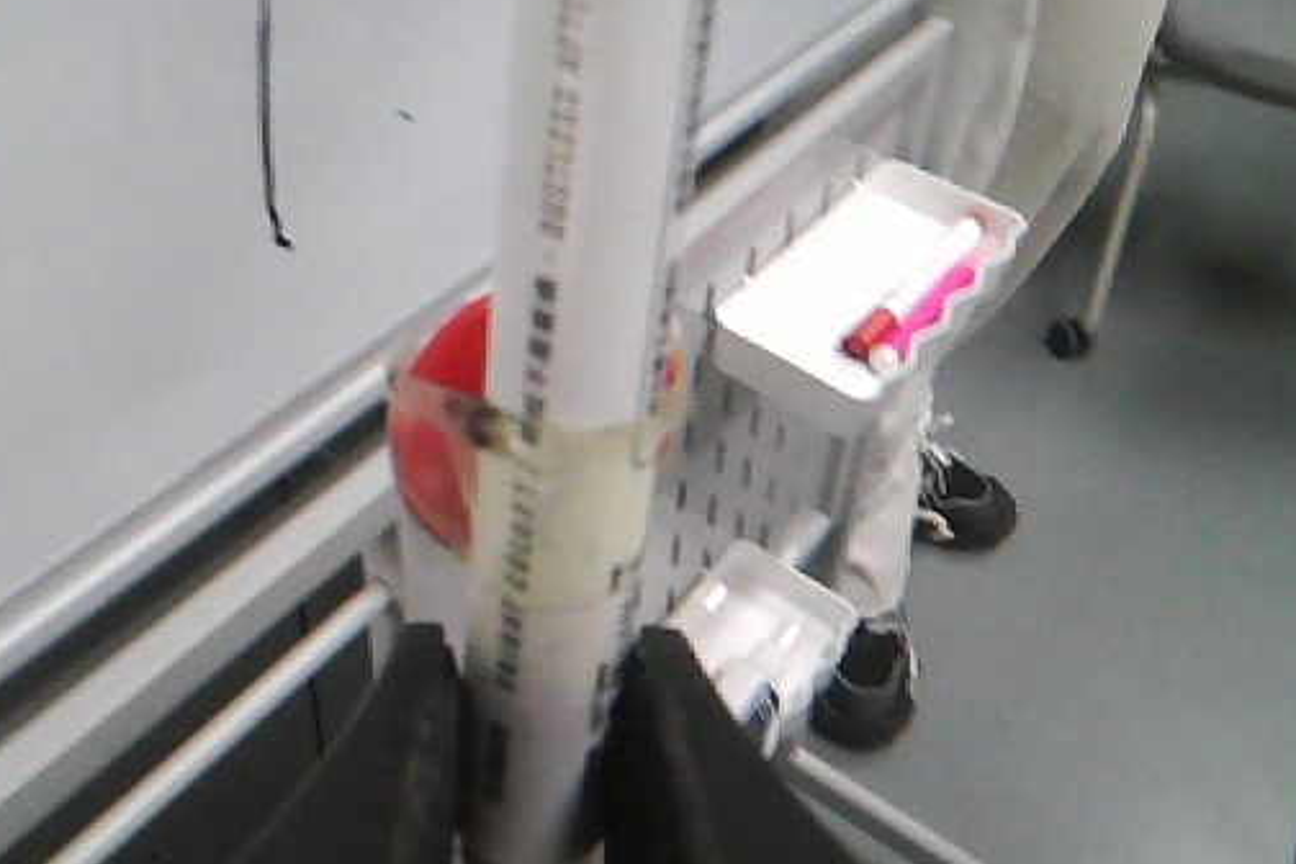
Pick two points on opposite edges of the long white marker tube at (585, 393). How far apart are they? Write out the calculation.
Real size: about 1.3 cm
Edge pixels: (489, 382), (655, 402)
Size in pixels = sqrt((655 - 489)^2 + (402 - 382)^2) = 167 px
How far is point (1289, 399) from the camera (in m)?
1.661
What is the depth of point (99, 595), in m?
0.319
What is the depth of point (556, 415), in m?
0.099
